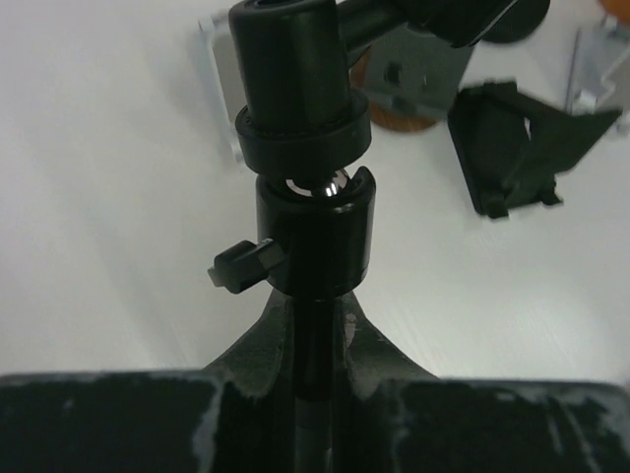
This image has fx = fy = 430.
> How far away does the spot at <278, 319> sit from the point where this was shot?
About 0.106 m from the camera.
> I need to know which of the spot at <357, 321> and the spot at <8, 326> is farther from the camera.
Probably the spot at <8, 326>.
> Depth estimate for the spot at <218, 239>, please.
The camera is 0.319 m from the spot at <218, 239>.
> What's the distance to the spot at <194, 141> from the camera position?
Somewhere near 0.330 m.
